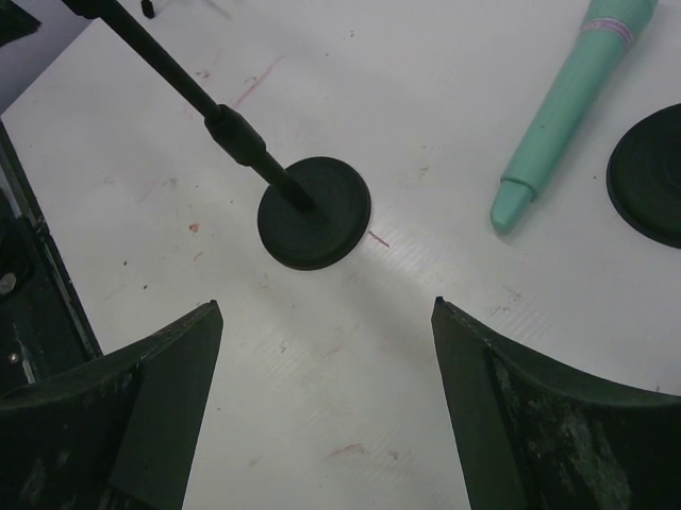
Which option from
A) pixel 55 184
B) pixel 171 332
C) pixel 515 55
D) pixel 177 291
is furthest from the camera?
pixel 55 184

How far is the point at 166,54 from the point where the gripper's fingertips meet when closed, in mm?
168

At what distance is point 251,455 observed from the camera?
0.34 meters

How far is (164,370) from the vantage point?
100 millimetres

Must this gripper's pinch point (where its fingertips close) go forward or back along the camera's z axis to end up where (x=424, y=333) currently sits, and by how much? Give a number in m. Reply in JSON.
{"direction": "forward", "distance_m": 0.172}

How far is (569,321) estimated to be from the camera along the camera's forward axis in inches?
11.32

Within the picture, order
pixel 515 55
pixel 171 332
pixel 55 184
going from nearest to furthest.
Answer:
1. pixel 171 332
2. pixel 515 55
3. pixel 55 184

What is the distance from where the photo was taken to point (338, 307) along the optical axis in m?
0.35

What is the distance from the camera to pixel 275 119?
1.480ft

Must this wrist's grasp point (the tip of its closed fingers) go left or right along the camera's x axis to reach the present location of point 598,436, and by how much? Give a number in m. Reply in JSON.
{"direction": "right", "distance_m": 0.039}

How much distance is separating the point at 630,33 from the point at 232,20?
446 mm

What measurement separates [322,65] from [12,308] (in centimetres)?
47.3

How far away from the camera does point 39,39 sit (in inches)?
26.59

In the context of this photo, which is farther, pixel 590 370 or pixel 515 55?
pixel 515 55

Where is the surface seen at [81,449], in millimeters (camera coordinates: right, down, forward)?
(-44, 32, 69)

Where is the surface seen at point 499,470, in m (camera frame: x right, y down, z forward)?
(0.033, 0.045, 0.088)

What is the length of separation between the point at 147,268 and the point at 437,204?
12.25 inches

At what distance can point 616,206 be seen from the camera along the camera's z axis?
0.976 feet

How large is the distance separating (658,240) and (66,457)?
341 mm

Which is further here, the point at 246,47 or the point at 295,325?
the point at 246,47

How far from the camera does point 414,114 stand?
1.275 feet

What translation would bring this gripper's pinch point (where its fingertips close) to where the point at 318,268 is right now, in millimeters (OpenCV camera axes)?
(-16, -10, 220)

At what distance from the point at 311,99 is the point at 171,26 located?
0.972 ft

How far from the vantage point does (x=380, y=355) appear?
328 millimetres

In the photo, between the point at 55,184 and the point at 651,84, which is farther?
the point at 55,184

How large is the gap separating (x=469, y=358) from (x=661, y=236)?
0.829ft

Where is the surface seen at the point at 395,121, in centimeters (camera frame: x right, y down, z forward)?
(4.9, -12.8, 39.4)
